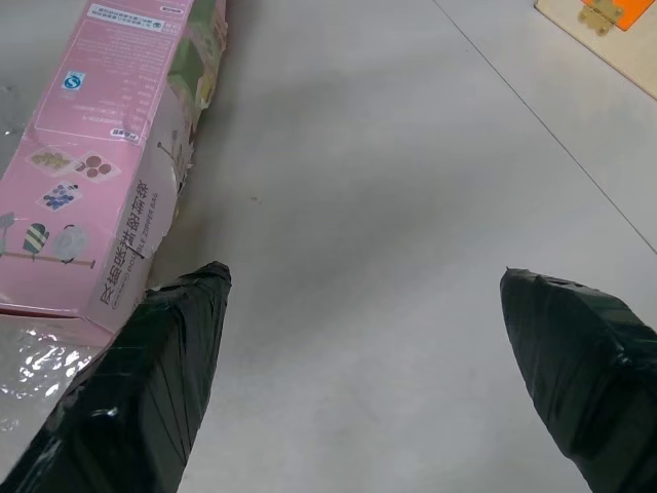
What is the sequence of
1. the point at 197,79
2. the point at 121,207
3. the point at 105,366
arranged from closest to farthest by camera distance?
1. the point at 105,366
2. the point at 121,207
3. the point at 197,79

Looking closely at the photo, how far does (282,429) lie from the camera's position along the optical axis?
0.574 ft

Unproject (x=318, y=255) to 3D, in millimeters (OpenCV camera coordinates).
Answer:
(-3, 4, 218)

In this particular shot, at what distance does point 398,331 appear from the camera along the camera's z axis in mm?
203

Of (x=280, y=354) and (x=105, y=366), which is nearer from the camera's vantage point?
(x=105, y=366)

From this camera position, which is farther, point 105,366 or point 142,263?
point 142,263

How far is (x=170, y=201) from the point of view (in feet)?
0.652

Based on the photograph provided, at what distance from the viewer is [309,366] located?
0.189 metres

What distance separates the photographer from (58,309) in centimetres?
14.2

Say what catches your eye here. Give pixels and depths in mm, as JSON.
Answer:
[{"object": "carton", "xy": [114, 154], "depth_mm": 172}]

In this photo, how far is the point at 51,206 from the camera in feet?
0.517

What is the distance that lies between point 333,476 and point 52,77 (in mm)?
219

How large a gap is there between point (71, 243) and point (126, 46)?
109 millimetres

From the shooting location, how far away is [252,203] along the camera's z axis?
0.226 meters

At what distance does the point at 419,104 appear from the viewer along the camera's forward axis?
0.284 meters

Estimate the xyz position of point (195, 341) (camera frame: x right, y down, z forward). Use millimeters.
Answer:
(-25, 18, 78)

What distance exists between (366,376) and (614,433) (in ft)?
0.441

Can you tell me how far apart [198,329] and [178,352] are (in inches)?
0.44
